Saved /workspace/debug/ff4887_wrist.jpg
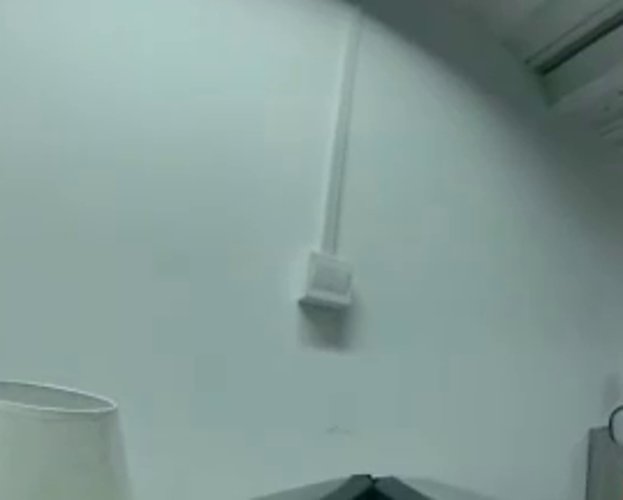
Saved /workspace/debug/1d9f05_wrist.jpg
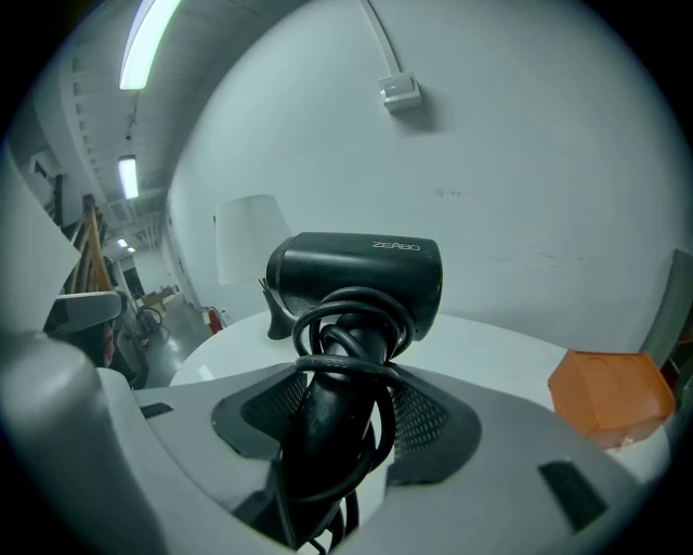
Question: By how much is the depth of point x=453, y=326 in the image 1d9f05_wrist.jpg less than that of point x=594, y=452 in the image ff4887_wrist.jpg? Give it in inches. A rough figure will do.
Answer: 17 in

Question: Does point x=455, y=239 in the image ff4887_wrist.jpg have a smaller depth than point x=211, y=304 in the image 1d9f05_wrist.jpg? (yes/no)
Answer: Yes

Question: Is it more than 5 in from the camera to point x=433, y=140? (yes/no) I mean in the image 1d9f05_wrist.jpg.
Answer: Yes

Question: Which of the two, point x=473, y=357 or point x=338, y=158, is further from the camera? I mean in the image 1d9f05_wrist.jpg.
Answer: Point x=338, y=158

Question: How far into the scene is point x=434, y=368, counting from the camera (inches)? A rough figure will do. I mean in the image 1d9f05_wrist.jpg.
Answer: 11 in

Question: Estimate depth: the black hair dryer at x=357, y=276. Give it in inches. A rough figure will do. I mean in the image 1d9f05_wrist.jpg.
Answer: 4 in

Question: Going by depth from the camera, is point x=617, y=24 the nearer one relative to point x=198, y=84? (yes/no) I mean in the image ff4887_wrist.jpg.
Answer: No

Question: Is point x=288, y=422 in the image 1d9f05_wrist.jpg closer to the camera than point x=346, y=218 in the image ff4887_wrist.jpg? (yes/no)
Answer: Yes

